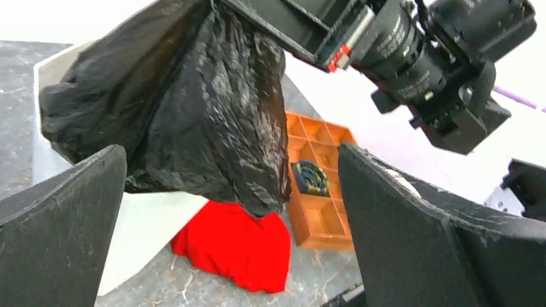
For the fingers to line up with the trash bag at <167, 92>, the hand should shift 4 centimetres left.
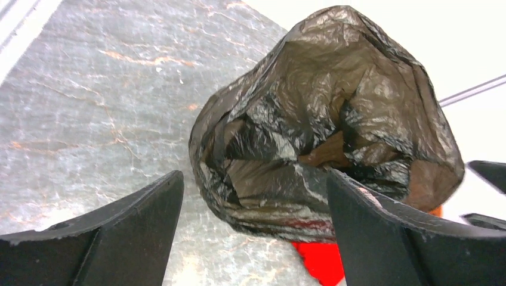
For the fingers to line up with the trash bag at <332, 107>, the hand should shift 10 centimetres right.
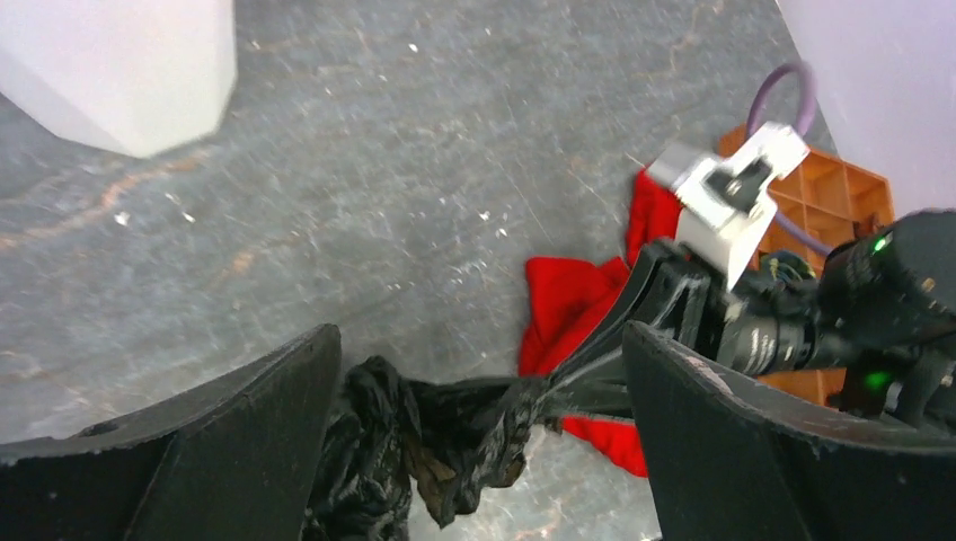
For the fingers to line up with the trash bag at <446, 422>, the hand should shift 2 centimetres left.
